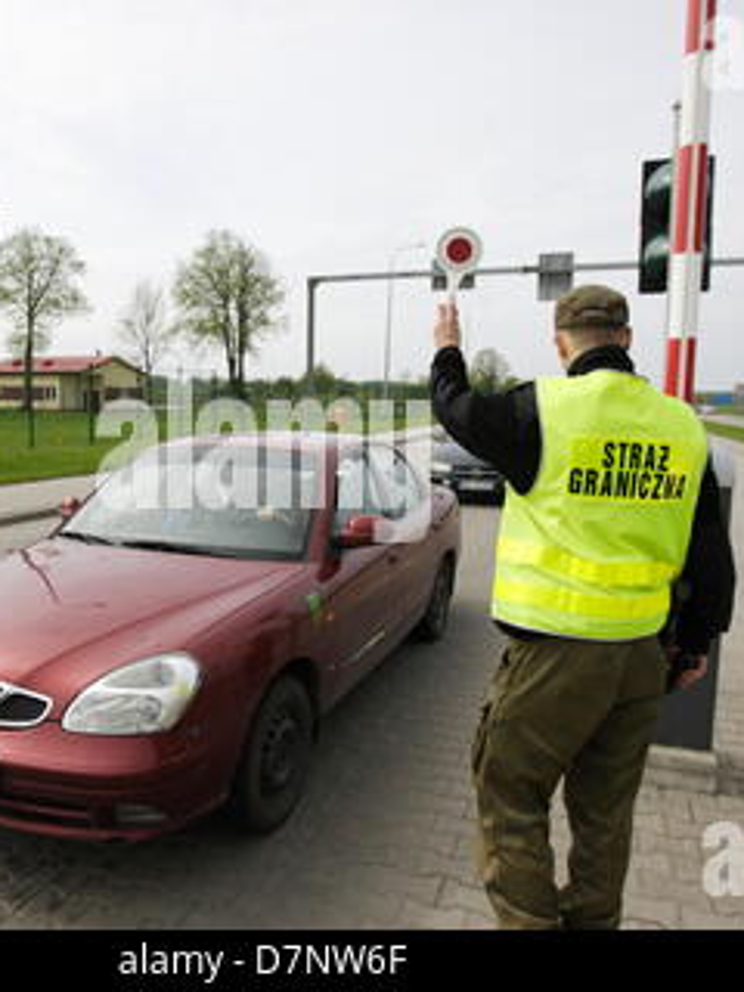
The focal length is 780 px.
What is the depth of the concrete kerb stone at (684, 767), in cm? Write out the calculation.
Edge pixels: (647, 766), (722, 774)
Real size ≈ 34.2 cm
Size in pixels = √((722 - 647)² + (774 - 766)²) = 75 px
Distance = focal length × real size / size in pixels = 780 × 34.2 / 75 = 355.7 cm
